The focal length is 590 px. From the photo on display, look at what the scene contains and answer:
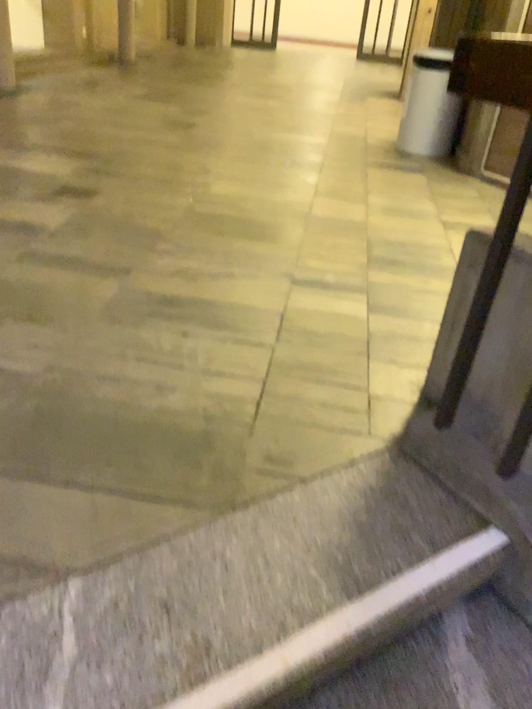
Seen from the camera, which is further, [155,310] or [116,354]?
[155,310]

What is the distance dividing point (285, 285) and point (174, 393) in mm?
863

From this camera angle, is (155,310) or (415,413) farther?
(155,310)

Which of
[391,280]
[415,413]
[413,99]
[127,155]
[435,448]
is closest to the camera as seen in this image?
[435,448]

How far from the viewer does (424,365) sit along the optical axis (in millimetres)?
1891

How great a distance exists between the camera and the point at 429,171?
4.33 meters

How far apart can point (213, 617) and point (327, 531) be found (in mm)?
312

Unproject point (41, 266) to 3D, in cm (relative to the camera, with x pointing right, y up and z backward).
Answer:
(-85, 31, -226)

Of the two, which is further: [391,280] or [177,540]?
[391,280]

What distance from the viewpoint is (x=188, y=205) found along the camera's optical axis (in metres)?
3.08

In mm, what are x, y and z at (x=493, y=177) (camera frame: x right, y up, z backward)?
(1558, 1158, -4051)

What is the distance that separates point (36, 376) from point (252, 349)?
2.11 feet

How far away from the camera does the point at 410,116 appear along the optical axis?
4750 mm

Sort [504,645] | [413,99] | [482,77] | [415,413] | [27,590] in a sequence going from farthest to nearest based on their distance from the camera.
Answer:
[413,99], [415,413], [504,645], [482,77], [27,590]

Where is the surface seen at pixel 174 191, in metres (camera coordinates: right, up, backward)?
(-0.50, 0.86, -3.27)

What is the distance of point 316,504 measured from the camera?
132 centimetres

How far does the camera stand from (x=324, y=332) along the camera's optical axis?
6.66 feet

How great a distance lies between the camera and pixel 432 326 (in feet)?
7.10

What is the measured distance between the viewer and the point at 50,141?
13.3 ft

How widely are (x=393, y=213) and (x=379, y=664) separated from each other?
2605mm

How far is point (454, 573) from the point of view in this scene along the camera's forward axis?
1.21m

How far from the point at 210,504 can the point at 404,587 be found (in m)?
0.43

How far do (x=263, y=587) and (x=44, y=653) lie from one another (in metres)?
0.39
